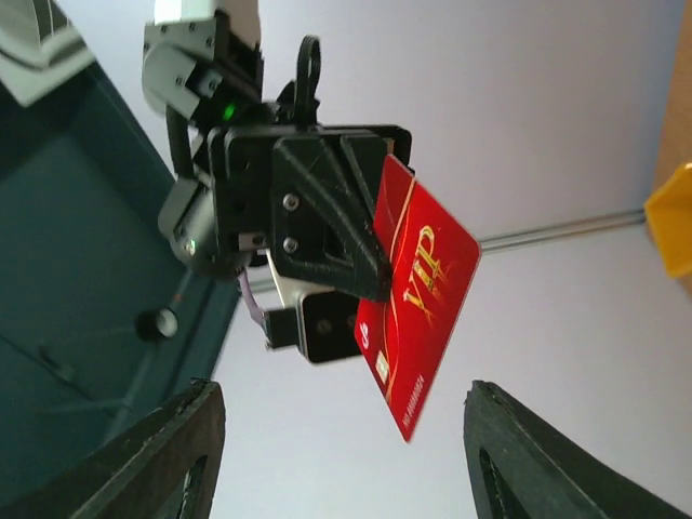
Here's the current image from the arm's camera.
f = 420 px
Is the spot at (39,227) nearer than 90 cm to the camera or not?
no

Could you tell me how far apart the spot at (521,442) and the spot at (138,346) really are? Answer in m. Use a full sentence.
The distance of the spot at (521,442) from the spot at (138,346) is about 2.483 m.

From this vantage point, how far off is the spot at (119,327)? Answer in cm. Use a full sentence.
From the viewpoint of this photo, the spot at (119,327) is 215.3 cm away.

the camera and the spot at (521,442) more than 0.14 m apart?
no

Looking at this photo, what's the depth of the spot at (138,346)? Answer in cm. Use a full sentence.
The depth of the spot at (138,346) is 224.4 cm.

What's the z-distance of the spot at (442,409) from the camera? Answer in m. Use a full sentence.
The camera is separated from the spot at (442,409) by 0.722 m.

